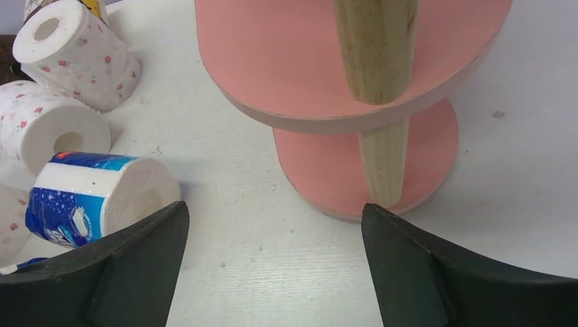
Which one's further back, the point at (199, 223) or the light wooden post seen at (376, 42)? point at (199, 223)
